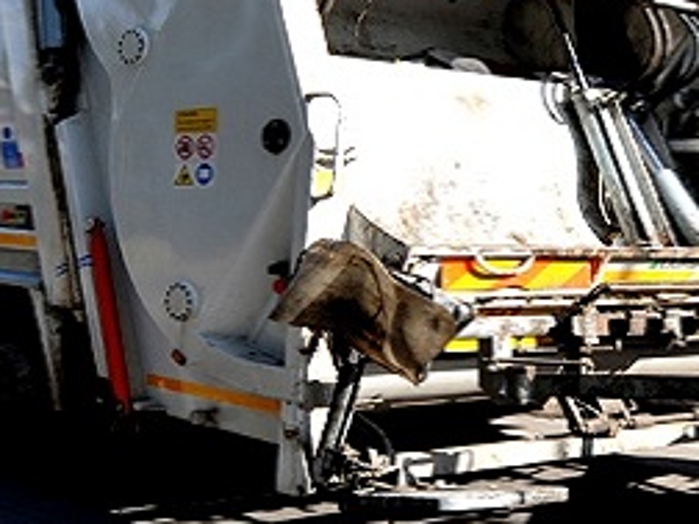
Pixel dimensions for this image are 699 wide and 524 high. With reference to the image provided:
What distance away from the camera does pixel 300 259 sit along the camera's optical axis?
467 centimetres

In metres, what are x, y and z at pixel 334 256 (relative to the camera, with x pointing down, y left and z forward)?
(-0.02, 0.03, 4.48)

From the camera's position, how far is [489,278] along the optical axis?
14.8 ft

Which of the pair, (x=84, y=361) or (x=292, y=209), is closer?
(x=292, y=209)

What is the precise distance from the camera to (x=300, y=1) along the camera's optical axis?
4848 mm

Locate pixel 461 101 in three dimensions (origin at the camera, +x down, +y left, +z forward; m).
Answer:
(-0.61, -0.43, 5.79)

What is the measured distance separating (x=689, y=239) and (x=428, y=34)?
52.4 inches

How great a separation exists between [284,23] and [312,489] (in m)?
1.41

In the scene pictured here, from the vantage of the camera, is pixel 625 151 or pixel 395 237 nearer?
pixel 395 237

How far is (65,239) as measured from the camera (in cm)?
589

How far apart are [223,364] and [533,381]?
1.02m

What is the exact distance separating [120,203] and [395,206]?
938 millimetres

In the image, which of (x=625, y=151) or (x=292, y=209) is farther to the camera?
(x=625, y=151)

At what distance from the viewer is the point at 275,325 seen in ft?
16.2

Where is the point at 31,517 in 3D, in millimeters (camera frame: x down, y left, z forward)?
(957, 1145, 6101)

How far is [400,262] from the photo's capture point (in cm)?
444

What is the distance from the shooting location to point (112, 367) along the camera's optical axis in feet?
18.5

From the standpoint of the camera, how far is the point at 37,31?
5923mm

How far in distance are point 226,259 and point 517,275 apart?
101 centimetres

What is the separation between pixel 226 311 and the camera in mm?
5104

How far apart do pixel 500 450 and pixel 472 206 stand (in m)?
1.14
